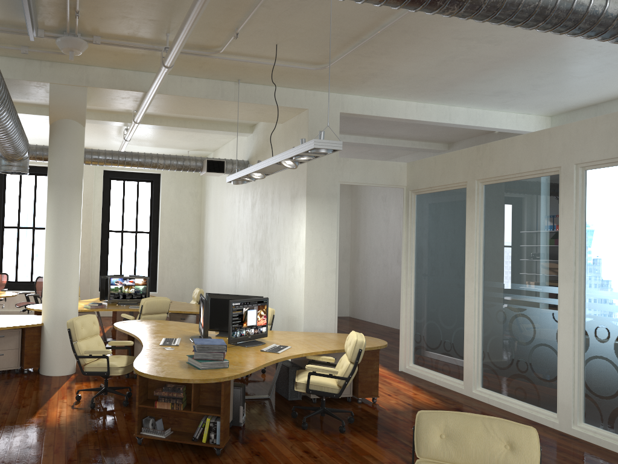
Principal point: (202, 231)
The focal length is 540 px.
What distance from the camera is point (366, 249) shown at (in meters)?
15.3

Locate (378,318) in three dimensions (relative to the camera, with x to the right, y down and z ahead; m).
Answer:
(4.80, 2.35, 14.61)

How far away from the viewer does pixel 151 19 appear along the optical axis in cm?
600

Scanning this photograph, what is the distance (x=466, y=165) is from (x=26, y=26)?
6080mm

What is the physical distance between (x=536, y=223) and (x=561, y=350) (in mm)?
1494

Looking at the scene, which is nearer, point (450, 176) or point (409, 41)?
point (409, 41)

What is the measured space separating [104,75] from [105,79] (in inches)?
2.4

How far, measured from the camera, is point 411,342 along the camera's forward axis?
339 inches

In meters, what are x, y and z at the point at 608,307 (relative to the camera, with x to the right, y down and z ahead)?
(4.20, 0.78, 5.53)

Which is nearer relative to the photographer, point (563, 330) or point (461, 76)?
point (563, 330)

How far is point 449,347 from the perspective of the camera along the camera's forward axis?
25.5 ft

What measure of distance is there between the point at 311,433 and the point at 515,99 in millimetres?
6464

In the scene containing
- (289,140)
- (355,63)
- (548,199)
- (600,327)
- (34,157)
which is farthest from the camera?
(34,157)

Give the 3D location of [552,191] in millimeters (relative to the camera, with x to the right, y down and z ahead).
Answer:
(4074, -474, 6223)

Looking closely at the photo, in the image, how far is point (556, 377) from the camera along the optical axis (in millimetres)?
6085

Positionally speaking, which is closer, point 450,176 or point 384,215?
point 450,176

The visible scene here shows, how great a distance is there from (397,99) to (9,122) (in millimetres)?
6031

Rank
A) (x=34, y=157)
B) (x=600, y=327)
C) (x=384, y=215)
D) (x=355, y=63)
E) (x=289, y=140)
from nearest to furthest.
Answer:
(x=600, y=327), (x=355, y=63), (x=289, y=140), (x=34, y=157), (x=384, y=215)

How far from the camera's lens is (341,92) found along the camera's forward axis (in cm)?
848

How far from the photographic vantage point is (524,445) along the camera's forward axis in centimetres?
279

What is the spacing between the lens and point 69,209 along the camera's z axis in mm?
7790

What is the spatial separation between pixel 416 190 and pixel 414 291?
1.63m

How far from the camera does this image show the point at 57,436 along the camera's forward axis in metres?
5.26
